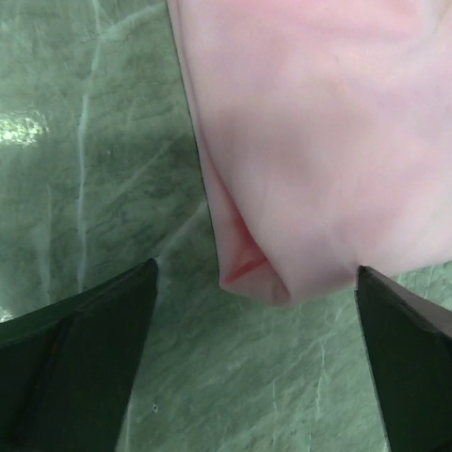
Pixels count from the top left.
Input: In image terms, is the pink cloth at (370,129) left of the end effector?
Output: nope
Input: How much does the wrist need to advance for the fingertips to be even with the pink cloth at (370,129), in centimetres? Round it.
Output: 6
